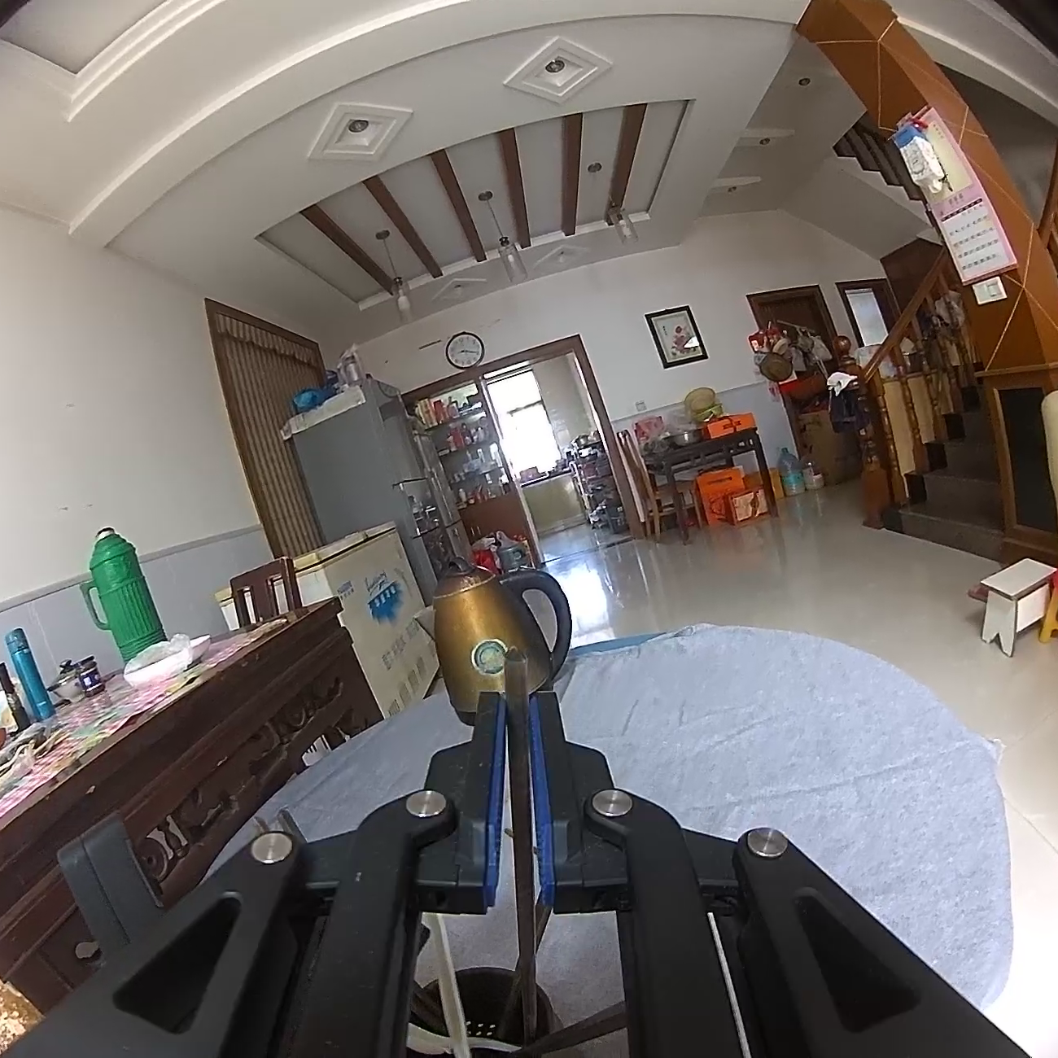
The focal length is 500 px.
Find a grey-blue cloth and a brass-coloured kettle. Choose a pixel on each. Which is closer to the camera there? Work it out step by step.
Grey-blue cloth: at (739, 729), depth ~ 46.8 cm
Brass-coloured kettle: at (482, 615), depth ~ 67.7 cm
Compare the depths: 46.8 < 67.7
Answer: grey-blue cloth
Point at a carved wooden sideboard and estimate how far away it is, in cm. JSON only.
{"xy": [197, 766], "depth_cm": 53.2}
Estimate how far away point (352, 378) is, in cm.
283.9
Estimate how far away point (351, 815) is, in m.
0.536
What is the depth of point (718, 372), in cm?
415.1
